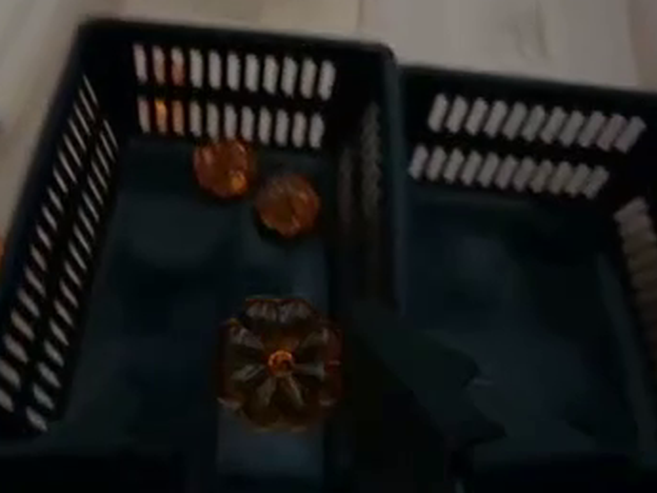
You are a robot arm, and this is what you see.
Is the orange pumpkin trinket at (277, 362) more in the foreground than pixel (14, 168)? (yes/no)
Yes
How far back from pixel (358, 67) is pixel (541, 2) along the optical axis?
10.9 centimeters
What's the distance from my viewpoint to pixel (547, 391)?
22.5 centimeters
Along the viewing direction, how far away is pixel (206, 174)?
23.9 centimeters
Find the distance between pixel (206, 174) and the orange pumpkin trinket at (277, 362).
14.9 centimeters
How far off is pixel (416, 444) from pixel (14, 168)?
21.8 centimeters
